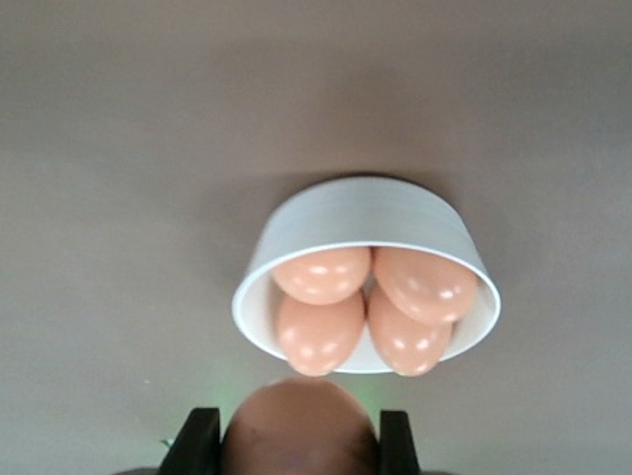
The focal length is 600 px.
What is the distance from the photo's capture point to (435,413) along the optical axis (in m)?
0.490

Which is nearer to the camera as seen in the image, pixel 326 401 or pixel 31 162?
pixel 326 401

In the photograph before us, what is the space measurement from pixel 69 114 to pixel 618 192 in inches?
9.21

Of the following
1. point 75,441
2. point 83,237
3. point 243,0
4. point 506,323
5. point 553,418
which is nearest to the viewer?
point 243,0

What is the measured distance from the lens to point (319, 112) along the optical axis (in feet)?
0.757

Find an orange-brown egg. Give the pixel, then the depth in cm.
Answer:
(301, 460), 13.7 cm

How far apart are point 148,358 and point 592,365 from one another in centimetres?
30.4

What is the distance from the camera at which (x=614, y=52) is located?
0.203 metres

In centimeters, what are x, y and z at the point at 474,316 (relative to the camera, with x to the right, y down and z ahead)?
(7.4, 3.7, 27.8)

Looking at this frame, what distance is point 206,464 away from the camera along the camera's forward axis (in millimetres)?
143

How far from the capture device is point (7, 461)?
609 mm

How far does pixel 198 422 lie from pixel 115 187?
152 mm

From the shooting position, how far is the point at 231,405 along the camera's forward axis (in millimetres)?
481

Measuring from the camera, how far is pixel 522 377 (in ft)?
1.402

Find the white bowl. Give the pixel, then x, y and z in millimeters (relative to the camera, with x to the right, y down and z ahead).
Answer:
[360, 226], at (17, -4, 229)

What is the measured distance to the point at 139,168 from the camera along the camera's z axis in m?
0.260

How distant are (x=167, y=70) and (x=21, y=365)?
29.8 centimetres

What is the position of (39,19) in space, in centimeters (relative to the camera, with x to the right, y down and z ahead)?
(-9.2, -7.3, 20.2)

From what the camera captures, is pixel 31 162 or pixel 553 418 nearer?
pixel 31 162
